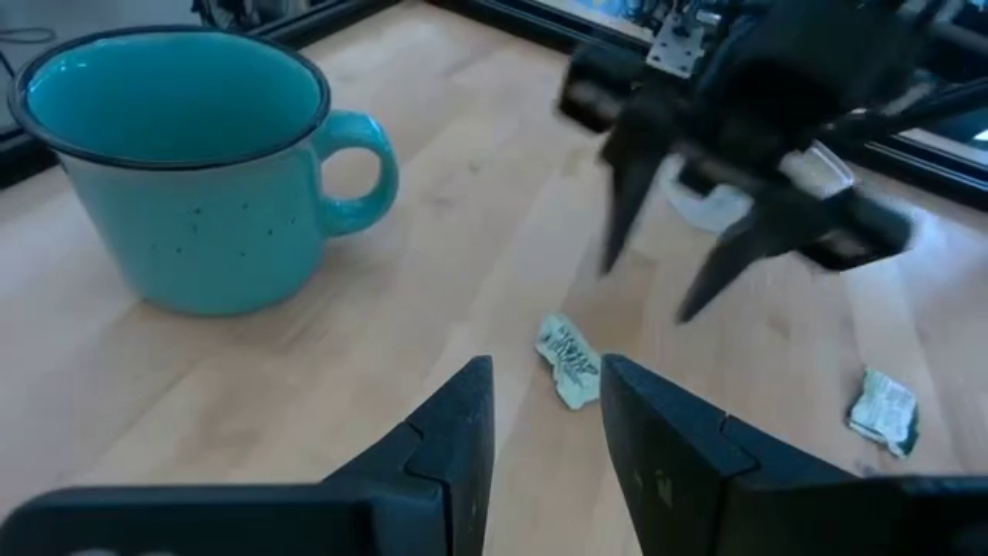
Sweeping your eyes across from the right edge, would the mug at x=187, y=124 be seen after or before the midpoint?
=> after
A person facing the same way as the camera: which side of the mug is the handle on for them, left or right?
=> right
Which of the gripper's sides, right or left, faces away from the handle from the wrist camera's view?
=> right
